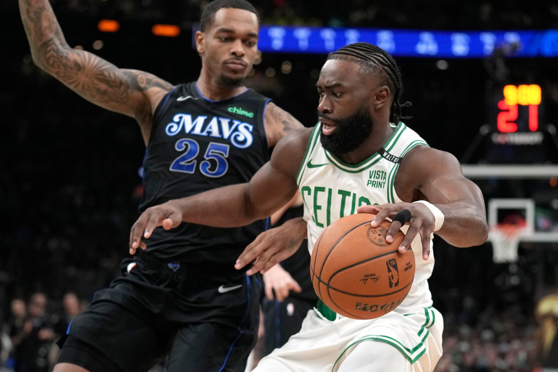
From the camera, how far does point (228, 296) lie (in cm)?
445

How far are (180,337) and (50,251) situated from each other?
17657 mm

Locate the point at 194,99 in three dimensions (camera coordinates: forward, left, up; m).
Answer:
(4.82, 0.44, 0.45)

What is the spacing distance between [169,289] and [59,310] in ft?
44.3

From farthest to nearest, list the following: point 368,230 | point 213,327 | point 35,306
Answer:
point 35,306, point 213,327, point 368,230

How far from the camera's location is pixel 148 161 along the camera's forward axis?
4732 millimetres

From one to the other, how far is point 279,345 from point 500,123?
8.93 m

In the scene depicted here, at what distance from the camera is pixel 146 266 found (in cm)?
450

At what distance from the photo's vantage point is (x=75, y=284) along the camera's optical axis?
63.7 ft

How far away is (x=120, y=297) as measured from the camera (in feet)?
14.5

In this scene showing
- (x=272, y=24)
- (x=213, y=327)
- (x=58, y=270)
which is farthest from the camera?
(x=272, y=24)

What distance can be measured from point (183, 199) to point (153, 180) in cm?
54

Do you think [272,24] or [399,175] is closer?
[399,175]

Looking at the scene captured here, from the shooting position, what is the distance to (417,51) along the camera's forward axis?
23828 millimetres

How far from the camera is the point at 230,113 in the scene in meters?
4.75

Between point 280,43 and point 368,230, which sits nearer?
point 368,230

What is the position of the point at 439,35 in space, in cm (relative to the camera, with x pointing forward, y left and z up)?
(2385, -412, 387)

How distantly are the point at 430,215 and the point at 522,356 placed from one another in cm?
1400

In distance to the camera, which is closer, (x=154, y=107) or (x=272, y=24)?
(x=154, y=107)

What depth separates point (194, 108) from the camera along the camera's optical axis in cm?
478

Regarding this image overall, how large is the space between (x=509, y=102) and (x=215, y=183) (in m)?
10.9

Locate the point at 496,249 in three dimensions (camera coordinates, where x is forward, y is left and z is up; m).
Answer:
(15.09, -3.52, -1.03)

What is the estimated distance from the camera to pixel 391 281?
3421 millimetres
